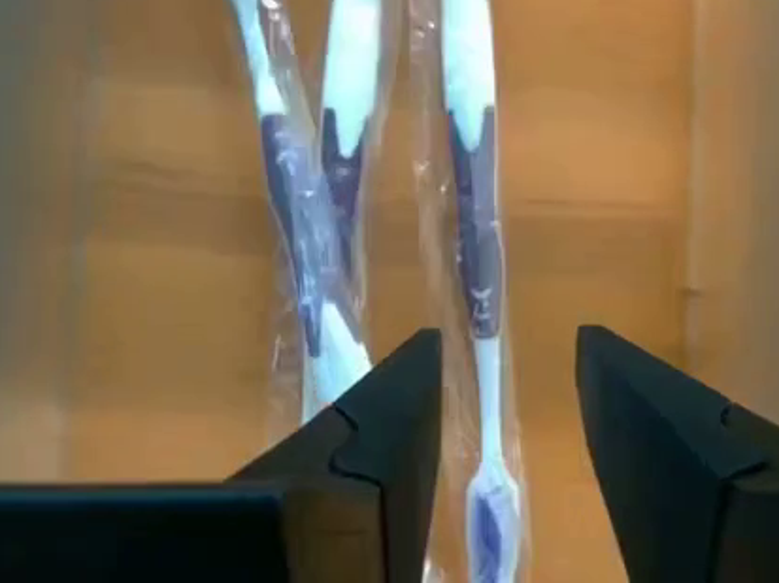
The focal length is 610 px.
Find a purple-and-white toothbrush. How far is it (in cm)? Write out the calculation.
Position in the image: (355, 25)
Endpoints: (323, 99), (374, 103)
Size in pixels = sqrt((374 - 323)^2 + (103 - 99)^2) = 51 px
True size: about 1.3 cm
Depth = focal length * true size / size in pixels = 610 * 1.3 / 51 = 15.5 cm
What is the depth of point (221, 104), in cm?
16.5
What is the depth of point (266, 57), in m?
0.166
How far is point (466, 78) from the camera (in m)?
0.167
